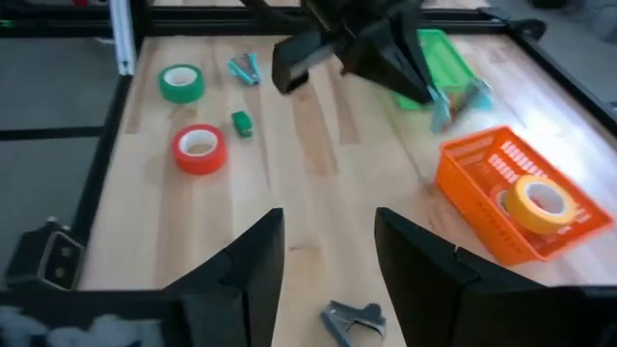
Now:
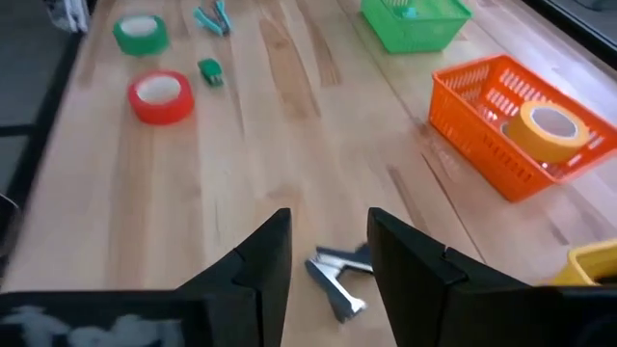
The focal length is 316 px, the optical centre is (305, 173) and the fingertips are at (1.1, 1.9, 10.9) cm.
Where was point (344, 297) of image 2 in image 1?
out of view
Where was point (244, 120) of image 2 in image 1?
[270, 173]
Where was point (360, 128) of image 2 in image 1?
[373, 186]
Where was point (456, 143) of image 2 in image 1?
[457, 205]
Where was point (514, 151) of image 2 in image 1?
[504, 222]
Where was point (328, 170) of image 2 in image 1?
[344, 227]
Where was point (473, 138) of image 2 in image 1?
[471, 204]
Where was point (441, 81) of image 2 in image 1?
[447, 151]
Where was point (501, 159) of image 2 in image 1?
[494, 226]
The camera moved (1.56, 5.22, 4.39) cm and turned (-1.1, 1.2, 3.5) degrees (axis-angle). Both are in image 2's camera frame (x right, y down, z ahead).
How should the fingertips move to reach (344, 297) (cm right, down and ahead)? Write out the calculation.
In image 1: out of view, so can't triangulate
Depth by eye: about 21.2 cm
Right of the camera = (x - centre x) * depth / focal length = (344 - 305) * 21.2 / 316 = 2.6 cm
Down from the camera = (y - centre y) * depth / focal length = (297 - 173) * 21.2 / 316 = 8.3 cm
From the fingertips = (right, down, depth) - fingertips = (2.6, 8.3, 21.2) - (1.1, 1.9, 10.9) = (1.5, 6.4, 10.3) cm
Would the fingertips close on that exact spot? no
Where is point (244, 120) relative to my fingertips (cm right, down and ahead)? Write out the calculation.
In image 1: (270, 173)
Lens distortion: small
Corrected for the turn = (270, 173) rotated by (1.1, -1.2, -3.5) degrees = (263, 169)
Disparity in y = 169 - 120 = 49 px
Pixels from centre = 169 - 173 = -4 px
Depth = (focal length * move down - pixels from centre * move ahead) / disparity = (316 * 5.22 - (-4) * 4.39) / 49 = (1649.52 - (-17.56)) / 49 = 1667.08 / 49 = 34.0 cm
Right of the camera = (x - centre x) * depth / focal length = (244 - 305) * 34.0 / 316 = -6.6 cm
Down from the camera = (y - centre y) * depth / focal length = (120 - 173) * 34.0 / 316 = -5.7 cm
From the fingertips = (right, down, depth) - fingertips = (-6.6, -5.7, 34.0) - (1.1, 1.9, 10.9) = (-7.7, -7.6, 23.1) cm
Would the fingertips close on that exact spot? no
